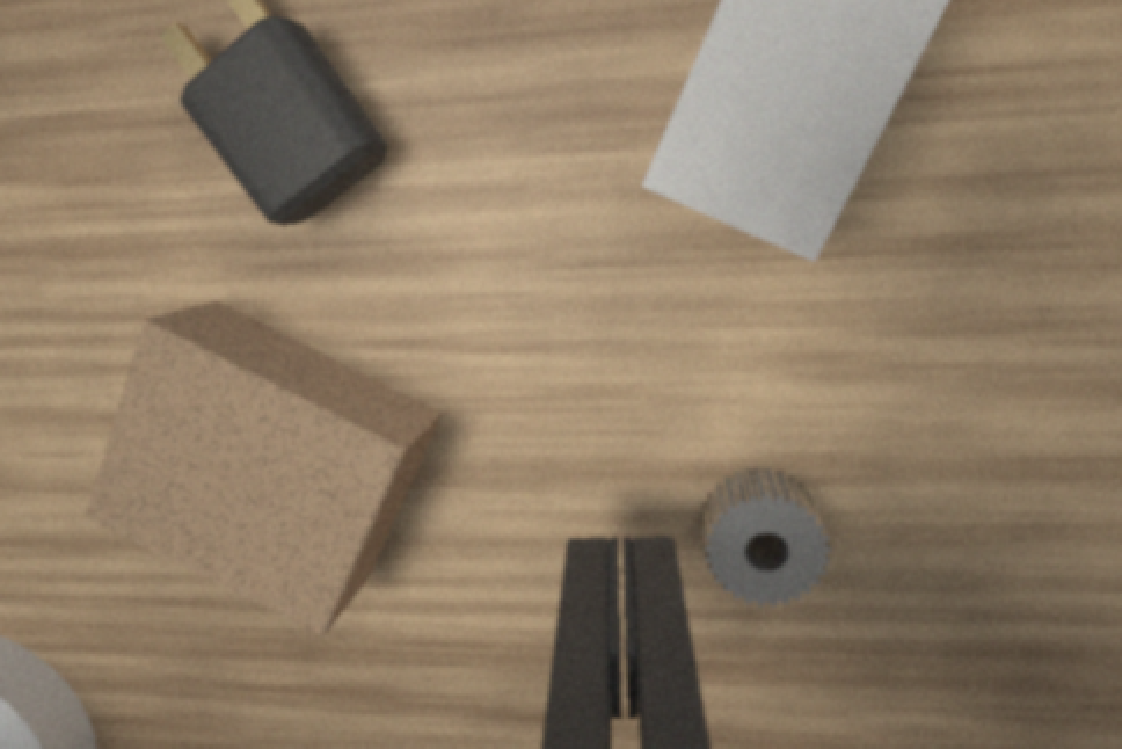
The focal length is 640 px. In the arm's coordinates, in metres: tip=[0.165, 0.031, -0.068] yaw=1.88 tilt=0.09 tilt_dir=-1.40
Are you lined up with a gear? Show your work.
Gear: pixel (766, 555)
Where the gripper would land: (629, 506)
Offset right in the picture ≈ 0.040 m
Offset up in the picture ≈ -0.009 m
Picture right, in the arm's axes = (cos(yaw), sin(yaw)) = (cos(1.88), sin(1.88)) = (-0.304, 0.953)
Picture up, in the arm's axes = (-sin(yaw), cos(yaw)) = (-0.953, -0.304)
Move = offset right · picture right + offset up · picture up = 0.040 · (-0.304, 0.953) + (-0.009) · (-0.953, -0.304) = (-0.004, 0.041) m
New position = tip + move = (0.165, 0.031) + (-0.004, 0.041) = (0.161, 0.072) m
Distance to move = √((-0.004)² + 0.041²) = 0.041 m
Lined up (within 0.02 m)? 0.041 ≥ 0.02, so no
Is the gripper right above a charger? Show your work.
Charger: pixel (277, 110)
Where the gripper would land: (629, 506)
Offset right in the picture ≈ -0.089 m
Offset up in the picture ≈ 0.120 m
Picture right, in the arm's axes = (cos(yaw), sin(yaw)) = (cos(1.88), sin(1.88)) = (-0.304, 0.953)
Picture up, in the arm's axes = (-sin(yaw), cos(yaw)) = (-0.953, -0.304)
Move = offset right · picture right + offset up · picture up = -0.089 · (-0.304, 0.953) + 0.120 · (-0.953, -0.304) = (-0.087, -0.121) m
New position = tip + move = (0.165, 0.031) + (-0.087, -0.121) = (0.078, -0.090) m
Distance to move = √((-0.087)² + (-0.121)²) = 0.149 m
Lined up (within 0.02 m)? 0.149 ≥ 0.02, so no
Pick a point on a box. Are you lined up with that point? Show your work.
Box: pixel (258, 460)
Where the gripper would land: (629, 506)
Offset right in the picture ≈ -0.101 m
Offset up in the picture ≈ 0.027 m
Picture right, in the arm's axes = (cos(yaw), sin(yaw)) = (cos(1.88), sin(1.88)) = (-0.304, 0.953)
Picture up, in the arm's axes = (-sin(yaw), cos(yaw)) = (-0.953, -0.304)
Move = offset right · picture right + offset up · picture up = -0.101 · (-0.304, 0.953) + 0.027 · (-0.953, -0.304) = (0.005, -0.104) m
New position = tip + move = (0.165, 0.031) + (0.005, -0.104) = (0.170, -0.073) m
Distance to move = √(0.005² + (-0.104)²) = 0.104 m
Lined up (within 0.02 m)? 0.104 ≥ 0.02, so no
